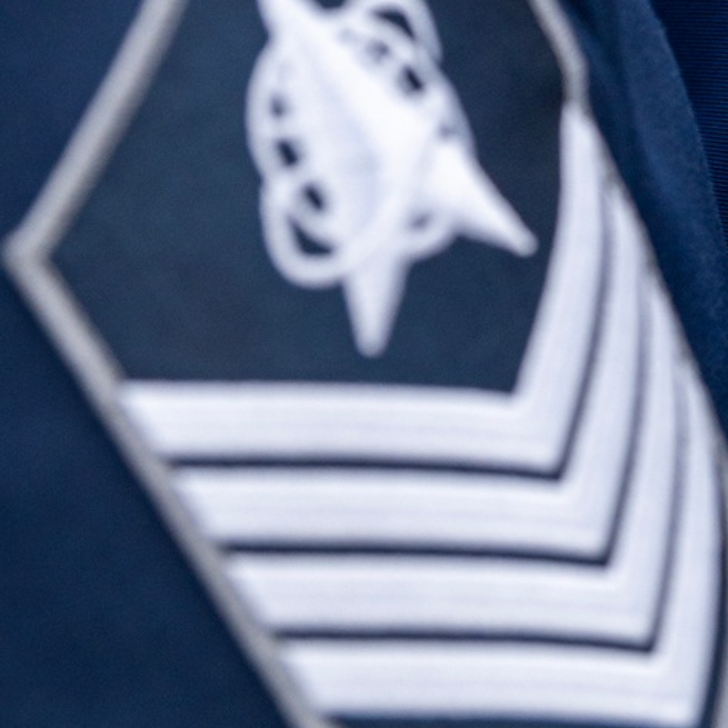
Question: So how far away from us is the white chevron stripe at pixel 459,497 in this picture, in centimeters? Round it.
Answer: 44

